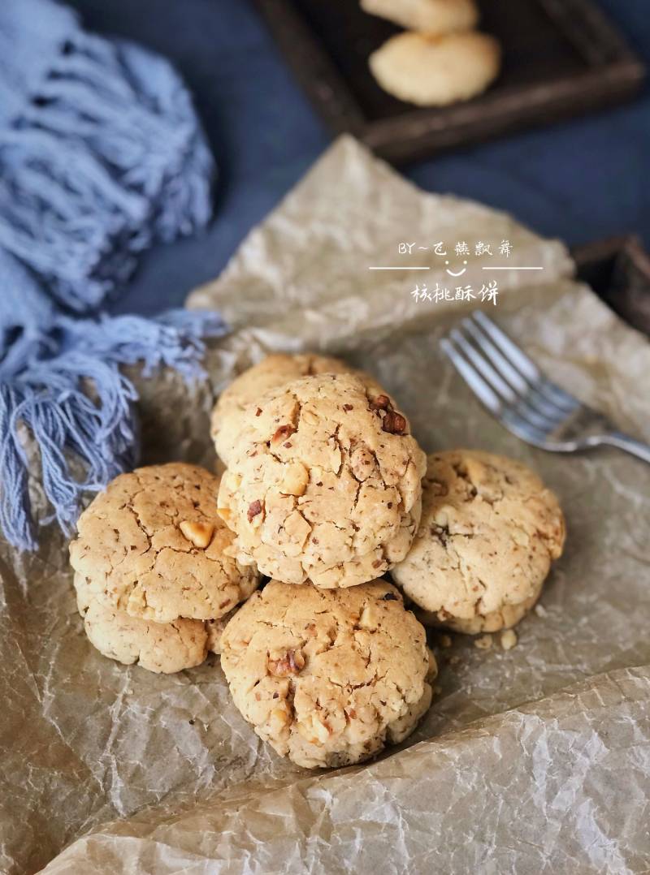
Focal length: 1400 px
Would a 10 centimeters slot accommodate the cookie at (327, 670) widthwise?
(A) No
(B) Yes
B

